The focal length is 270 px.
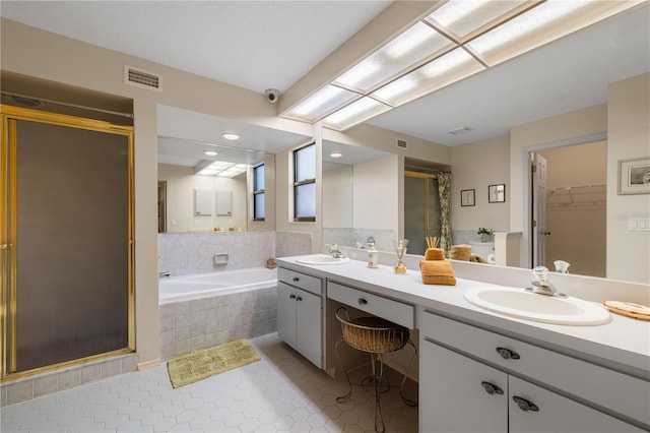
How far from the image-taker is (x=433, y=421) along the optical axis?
4.08 feet

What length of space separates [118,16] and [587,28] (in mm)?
2628

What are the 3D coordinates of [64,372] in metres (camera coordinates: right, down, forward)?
(-1.86, 1.11, 1.92)

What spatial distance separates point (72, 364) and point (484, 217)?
10.0 ft

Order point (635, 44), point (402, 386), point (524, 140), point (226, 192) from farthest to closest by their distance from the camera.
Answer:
point (226, 192), point (402, 386), point (524, 140), point (635, 44)

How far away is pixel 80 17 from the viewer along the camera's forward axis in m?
1.73

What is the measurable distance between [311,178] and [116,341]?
227 centimetres

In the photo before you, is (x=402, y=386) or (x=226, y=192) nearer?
(x=402, y=386)

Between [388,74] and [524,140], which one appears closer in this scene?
[524,140]

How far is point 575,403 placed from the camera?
0.85 m

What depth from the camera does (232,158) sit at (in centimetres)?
361

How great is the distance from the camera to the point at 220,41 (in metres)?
1.96

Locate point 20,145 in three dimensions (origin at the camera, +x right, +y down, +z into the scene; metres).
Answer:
(-2.15, -0.50, 1.90)

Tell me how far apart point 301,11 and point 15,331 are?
2888mm

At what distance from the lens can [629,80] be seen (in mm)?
1121

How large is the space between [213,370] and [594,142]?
109 inches

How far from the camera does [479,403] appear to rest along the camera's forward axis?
1.08 m

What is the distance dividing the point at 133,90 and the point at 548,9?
2.72 metres

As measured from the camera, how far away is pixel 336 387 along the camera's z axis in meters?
1.93

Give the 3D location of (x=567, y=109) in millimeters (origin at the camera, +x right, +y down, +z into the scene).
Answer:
(1175, -520, 1302)

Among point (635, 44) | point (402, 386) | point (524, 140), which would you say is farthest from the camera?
point (402, 386)

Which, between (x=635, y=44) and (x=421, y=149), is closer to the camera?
(x=635, y=44)

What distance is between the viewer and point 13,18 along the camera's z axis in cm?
173
